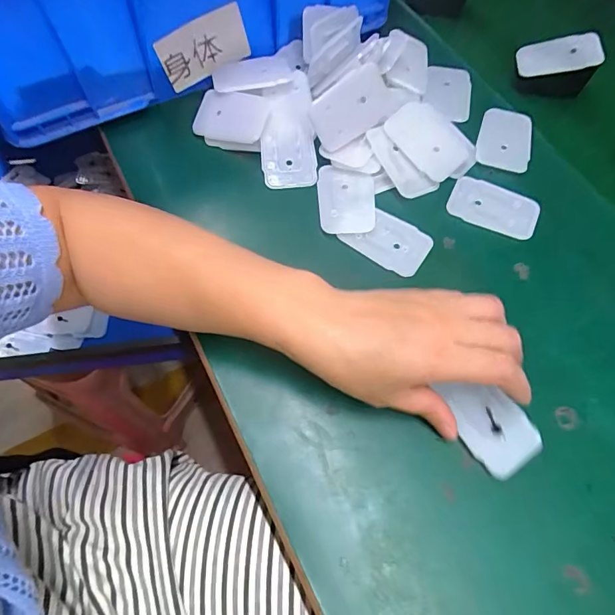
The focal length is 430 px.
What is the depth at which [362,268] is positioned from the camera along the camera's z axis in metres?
0.33

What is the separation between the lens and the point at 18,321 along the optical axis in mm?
259

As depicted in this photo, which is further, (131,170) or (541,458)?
(131,170)

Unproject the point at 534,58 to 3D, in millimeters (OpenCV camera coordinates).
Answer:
(218, -240, 412)

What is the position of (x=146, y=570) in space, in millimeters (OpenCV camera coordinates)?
(-117, 191, 311)

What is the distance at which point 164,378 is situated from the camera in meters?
1.09

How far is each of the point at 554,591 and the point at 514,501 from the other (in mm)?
47

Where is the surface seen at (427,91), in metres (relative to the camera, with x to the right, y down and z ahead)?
(0.112, -0.202, 0.401)

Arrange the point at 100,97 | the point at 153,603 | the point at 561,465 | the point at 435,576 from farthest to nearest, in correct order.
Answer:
the point at 100,97 > the point at 153,603 > the point at 561,465 > the point at 435,576

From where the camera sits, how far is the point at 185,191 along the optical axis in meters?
0.37

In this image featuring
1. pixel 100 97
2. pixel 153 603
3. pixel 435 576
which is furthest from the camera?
pixel 100 97

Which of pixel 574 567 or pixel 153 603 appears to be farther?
pixel 153 603

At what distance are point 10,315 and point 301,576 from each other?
226mm

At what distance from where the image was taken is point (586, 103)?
0.46 metres

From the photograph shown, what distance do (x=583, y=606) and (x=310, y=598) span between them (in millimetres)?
149

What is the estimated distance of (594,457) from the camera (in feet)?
0.88

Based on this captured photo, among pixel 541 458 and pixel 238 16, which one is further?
pixel 238 16

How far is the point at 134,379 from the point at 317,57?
3.020 feet

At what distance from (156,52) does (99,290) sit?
219 millimetres

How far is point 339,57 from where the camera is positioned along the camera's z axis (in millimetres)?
384

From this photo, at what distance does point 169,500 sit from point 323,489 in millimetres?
149

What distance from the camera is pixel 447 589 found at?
0.24m

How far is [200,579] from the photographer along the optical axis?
0.31 m
